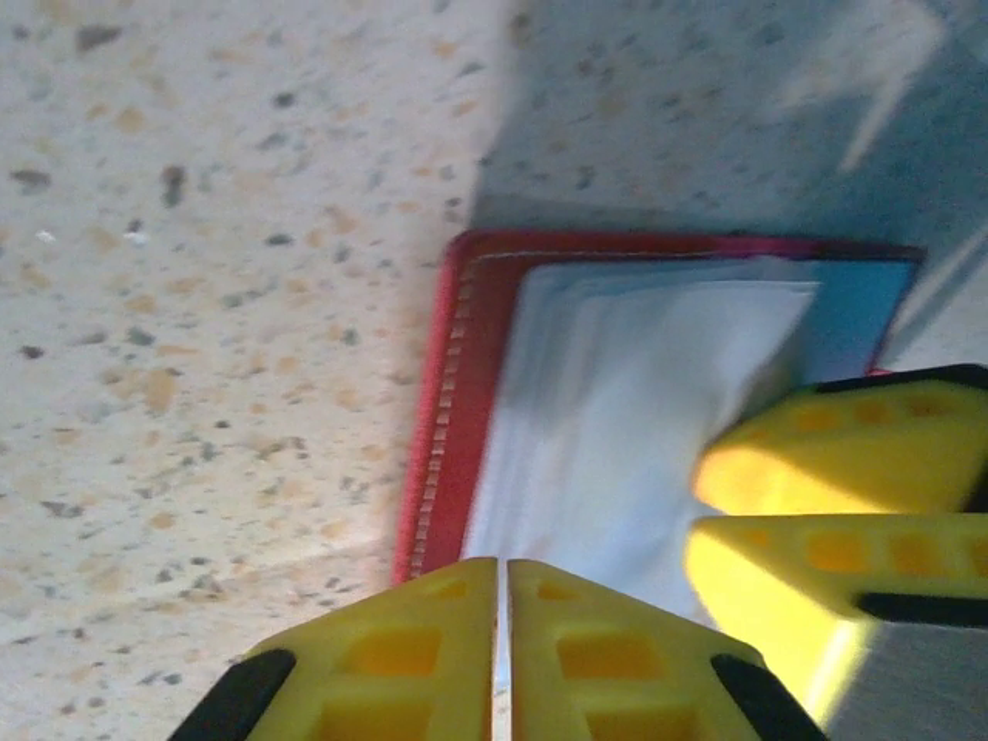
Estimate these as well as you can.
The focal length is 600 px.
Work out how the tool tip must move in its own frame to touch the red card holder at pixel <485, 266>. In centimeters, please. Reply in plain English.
In the tool frame, the red card holder at pixel <485, 266> is offset from the fingertips by 0.3 centimeters left, 4.6 centimeters up and 1.8 centimeters forward.
